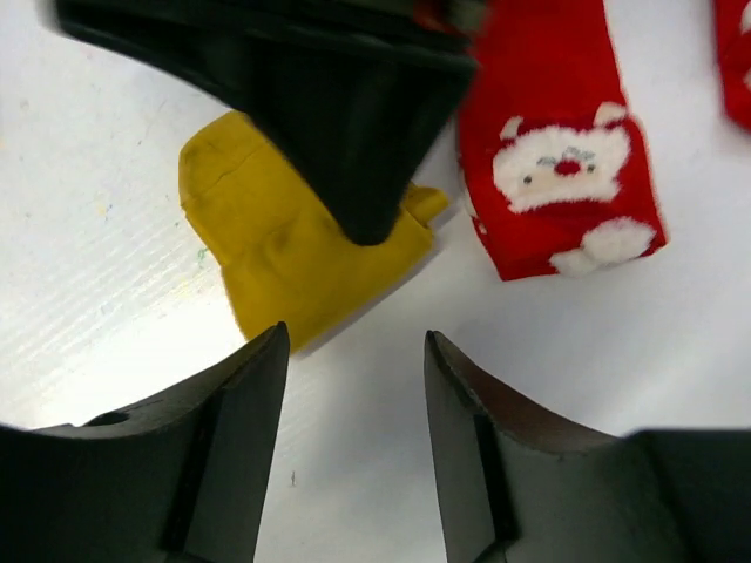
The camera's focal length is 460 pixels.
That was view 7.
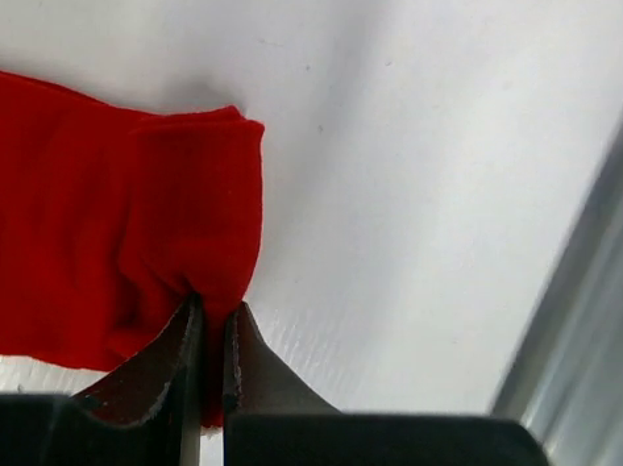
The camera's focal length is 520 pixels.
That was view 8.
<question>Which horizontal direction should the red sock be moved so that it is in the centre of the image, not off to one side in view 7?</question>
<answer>left</answer>
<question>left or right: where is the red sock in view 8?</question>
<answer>left</answer>
